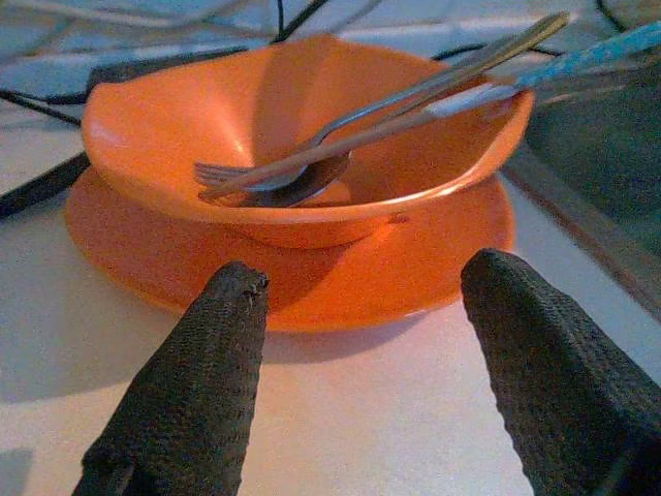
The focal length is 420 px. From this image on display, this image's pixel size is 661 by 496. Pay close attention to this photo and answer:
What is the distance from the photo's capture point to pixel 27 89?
337 millimetres

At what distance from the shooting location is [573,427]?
0.06 metres

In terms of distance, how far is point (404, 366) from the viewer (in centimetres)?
16.7

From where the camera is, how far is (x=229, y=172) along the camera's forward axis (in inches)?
8.79

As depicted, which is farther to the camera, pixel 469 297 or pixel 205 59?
pixel 205 59

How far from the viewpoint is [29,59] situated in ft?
1.08

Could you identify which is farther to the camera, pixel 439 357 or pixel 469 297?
pixel 439 357

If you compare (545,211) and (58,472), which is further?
(545,211)

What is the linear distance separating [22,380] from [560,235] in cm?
26.5

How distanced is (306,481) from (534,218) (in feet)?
0.61

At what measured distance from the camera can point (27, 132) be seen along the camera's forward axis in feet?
1.06

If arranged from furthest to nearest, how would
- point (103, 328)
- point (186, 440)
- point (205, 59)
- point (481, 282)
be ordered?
point (205, 59), point (103, 328), point (481, 282), point (186, 440)

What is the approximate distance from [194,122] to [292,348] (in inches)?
5.31

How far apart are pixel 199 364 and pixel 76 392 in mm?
132

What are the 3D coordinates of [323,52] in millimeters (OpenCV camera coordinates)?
(-5, -123, 260)

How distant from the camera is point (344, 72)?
258 mm

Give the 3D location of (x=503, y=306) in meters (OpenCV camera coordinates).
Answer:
(0.034, 0.011, 0.084)

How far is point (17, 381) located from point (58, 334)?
0.02 meters

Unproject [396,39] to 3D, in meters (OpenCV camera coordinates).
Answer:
(0.061, -0.200, 0.396)

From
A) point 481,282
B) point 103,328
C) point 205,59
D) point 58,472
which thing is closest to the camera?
point 481,282

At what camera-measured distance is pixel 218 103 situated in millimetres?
238

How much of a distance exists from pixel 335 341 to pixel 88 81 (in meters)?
0.31

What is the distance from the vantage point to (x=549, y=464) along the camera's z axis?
6.7cm
